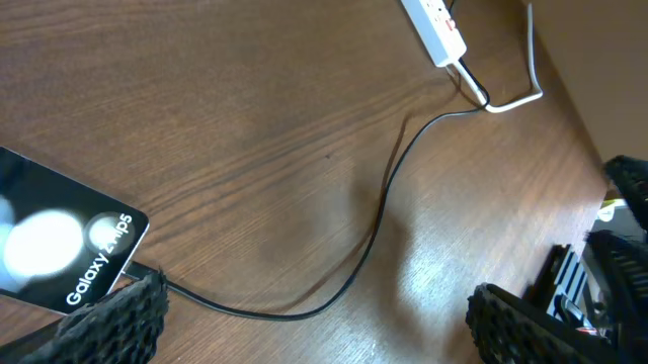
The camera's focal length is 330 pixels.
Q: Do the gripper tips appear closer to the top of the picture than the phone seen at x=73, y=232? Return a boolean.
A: False
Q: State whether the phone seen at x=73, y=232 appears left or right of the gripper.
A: left
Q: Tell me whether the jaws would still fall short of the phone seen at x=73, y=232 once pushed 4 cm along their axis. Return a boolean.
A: True
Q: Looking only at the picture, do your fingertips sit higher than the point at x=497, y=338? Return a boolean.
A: True
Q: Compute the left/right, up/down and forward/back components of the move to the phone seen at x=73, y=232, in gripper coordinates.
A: 15.3 cm to the left, 4.3 cm down and 9.4 cm forward
